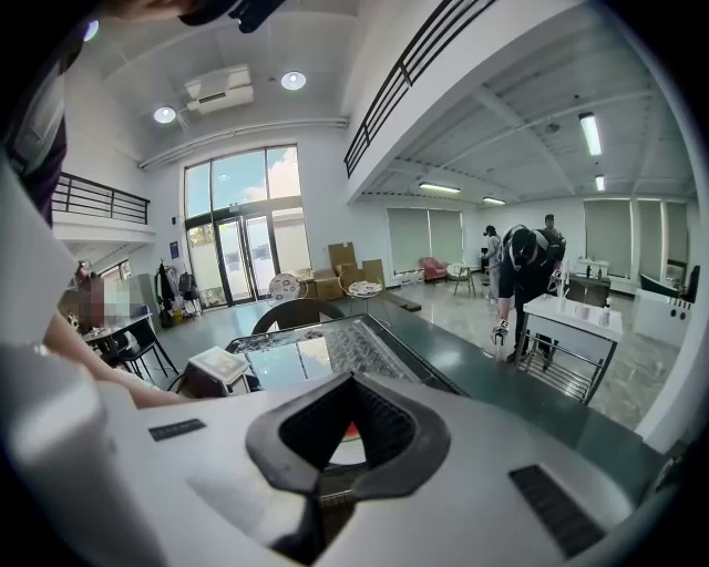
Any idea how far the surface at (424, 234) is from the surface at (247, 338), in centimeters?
506.0
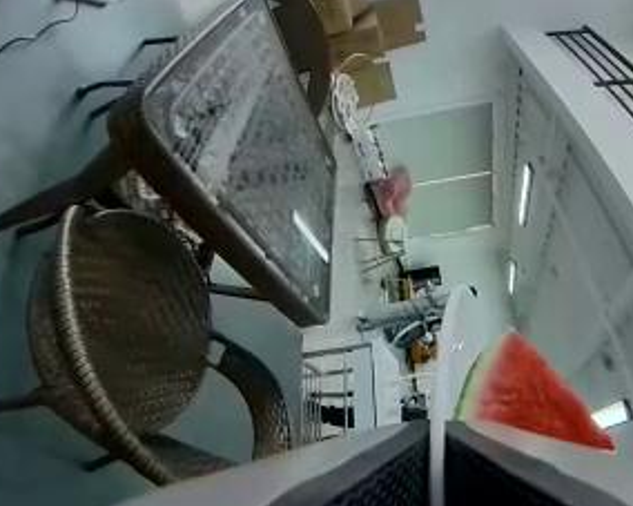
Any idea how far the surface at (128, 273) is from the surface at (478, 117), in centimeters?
495.7
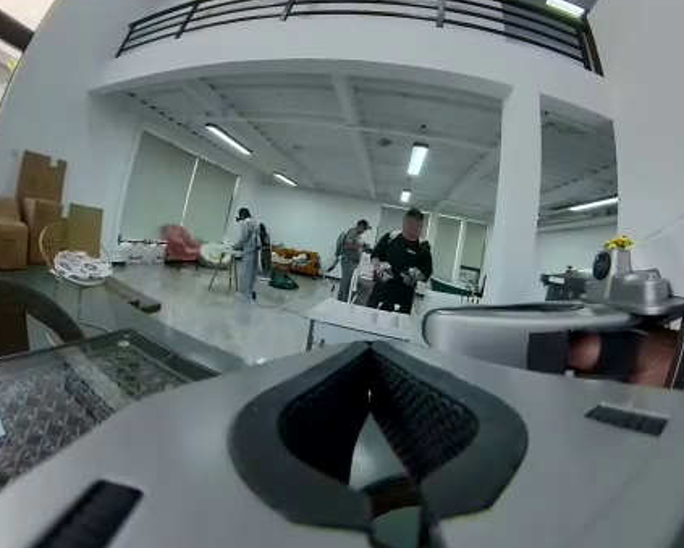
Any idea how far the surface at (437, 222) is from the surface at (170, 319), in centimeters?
460.5
